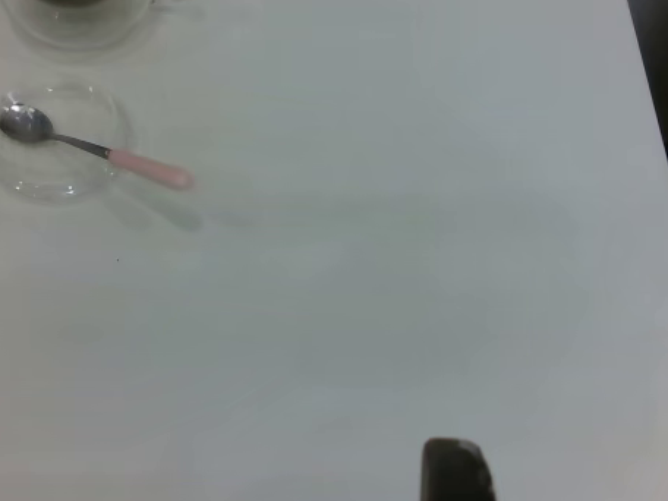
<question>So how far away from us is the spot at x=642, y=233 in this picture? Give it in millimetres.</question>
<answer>540 millimetres</answer>
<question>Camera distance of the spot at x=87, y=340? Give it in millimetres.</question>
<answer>480 millimetres</answer>
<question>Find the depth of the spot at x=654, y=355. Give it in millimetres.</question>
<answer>504 millimetres</answer>
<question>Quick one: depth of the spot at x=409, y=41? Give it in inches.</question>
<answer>23 inches</answer>
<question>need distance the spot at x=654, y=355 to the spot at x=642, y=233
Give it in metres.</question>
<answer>0.08 metres</answer>
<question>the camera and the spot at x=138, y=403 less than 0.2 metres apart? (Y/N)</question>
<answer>N</answer>
